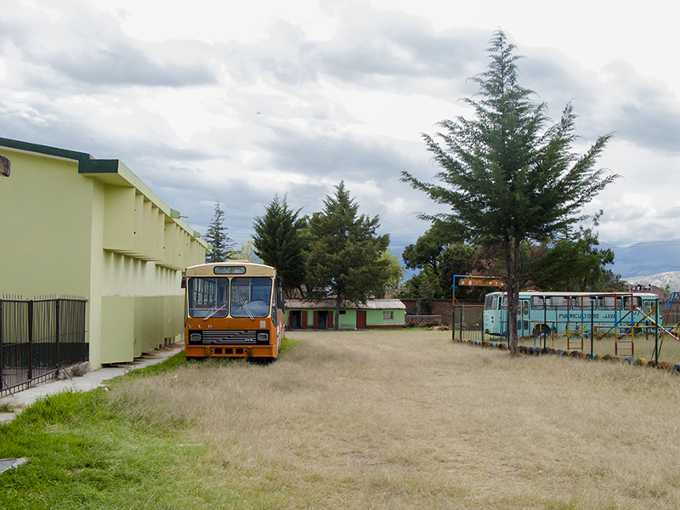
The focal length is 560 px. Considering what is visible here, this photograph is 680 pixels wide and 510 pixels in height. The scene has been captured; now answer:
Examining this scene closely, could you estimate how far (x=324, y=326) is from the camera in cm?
5034

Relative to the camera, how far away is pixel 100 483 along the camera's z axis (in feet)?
17.9

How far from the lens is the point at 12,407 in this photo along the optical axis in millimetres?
8664

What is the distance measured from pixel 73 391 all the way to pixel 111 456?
4678 millimetres

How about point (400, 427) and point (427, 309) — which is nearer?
point (400, 427)

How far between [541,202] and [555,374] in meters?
6.53

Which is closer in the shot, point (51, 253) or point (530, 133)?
point (51, 253)

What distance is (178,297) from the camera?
90.3ft

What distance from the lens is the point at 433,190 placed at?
1977 centimetres

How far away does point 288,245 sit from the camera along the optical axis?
5231 cm

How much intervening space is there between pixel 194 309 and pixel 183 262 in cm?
1295

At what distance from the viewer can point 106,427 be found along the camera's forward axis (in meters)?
7.50

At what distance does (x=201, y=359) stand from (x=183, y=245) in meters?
13.8

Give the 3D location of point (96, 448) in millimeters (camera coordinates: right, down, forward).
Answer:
(-2785, 2211, 6402)

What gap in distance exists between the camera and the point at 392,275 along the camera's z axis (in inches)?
2808

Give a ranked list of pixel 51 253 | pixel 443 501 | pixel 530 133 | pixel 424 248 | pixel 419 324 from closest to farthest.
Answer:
pixel 443 501 < pixel 51 253 < pixel 530 133 < pixel 419 324 < pixel 424 248

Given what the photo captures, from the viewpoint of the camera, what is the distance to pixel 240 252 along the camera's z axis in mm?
74625

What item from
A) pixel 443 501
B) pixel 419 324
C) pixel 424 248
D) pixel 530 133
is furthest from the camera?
pixel 424 248

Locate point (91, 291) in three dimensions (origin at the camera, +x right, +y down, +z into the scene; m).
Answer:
(-6.30, 0.92, 14.20)

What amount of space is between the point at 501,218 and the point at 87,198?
506 inches

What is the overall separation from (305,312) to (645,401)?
40367 millimetres

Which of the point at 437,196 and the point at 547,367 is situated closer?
the point at 547,367

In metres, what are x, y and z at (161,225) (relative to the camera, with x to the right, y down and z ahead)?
(-6.70, -1.10, 21.08)
